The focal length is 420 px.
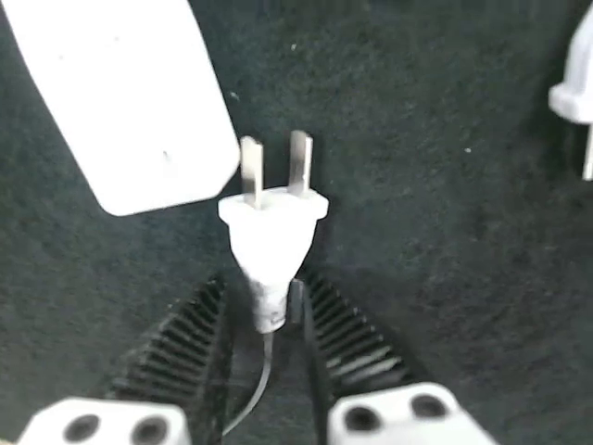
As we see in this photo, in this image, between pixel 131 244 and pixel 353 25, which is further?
pixel 131 244

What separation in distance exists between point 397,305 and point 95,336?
97 millimetres

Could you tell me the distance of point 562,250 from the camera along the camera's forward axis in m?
0.11

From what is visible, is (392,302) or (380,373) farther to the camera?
(392,302)

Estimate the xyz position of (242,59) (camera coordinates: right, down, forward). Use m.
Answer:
(-0.011, -0.034, 0.091)

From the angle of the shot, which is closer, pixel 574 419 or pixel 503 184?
pixel 503 184

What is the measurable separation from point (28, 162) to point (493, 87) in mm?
112

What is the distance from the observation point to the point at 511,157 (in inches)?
3.79

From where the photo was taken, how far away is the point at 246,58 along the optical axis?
91mm

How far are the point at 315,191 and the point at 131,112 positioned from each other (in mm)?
46

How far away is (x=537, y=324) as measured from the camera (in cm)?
11.9

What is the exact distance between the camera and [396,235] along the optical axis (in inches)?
4.30

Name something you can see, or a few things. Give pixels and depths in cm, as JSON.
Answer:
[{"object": "plug", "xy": [270, 227], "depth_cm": 9.8}]

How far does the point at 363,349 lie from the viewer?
93 millimetres

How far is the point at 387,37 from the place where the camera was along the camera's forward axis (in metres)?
0.09

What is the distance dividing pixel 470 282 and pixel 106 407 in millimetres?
92

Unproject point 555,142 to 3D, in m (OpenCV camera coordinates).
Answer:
(0.059, -0.016, 0.094)

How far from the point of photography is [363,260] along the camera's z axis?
0.11 metres
